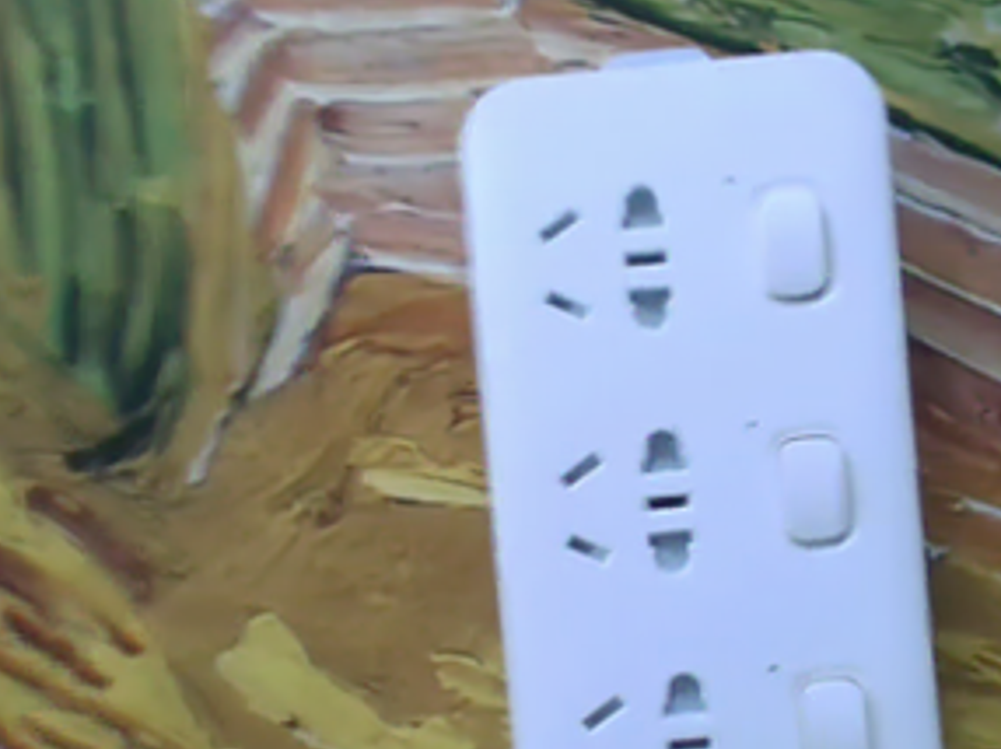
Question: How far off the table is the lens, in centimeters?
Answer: 29.3

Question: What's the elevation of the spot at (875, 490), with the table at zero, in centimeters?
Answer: 2.8

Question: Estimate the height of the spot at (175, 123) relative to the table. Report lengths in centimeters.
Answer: 0.0

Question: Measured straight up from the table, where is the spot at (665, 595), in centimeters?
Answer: 2.9

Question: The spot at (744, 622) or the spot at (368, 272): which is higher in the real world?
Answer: spot at (744, 622)

